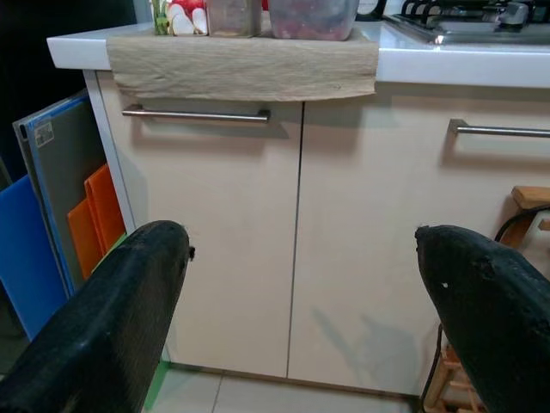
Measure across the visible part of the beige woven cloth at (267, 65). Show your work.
Actual size ≈ 31.0 cm
Edges: (112, 67), (376, 64)
Size in pixels = √((376 - 112)² + (67 - 64)²) = 264 px
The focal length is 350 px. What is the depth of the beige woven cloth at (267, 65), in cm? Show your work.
Depth = focal length × actual size / size in pixels = 350 × 31.0 / 264 = 41.1 cm
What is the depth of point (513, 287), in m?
0.065
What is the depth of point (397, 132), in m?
0.434
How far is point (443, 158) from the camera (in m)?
0.444
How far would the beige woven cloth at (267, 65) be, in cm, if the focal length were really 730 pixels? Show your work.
Depth = focal length × actual size / size in pixels = 730 × 31.0 / 264 = 85.7 cm
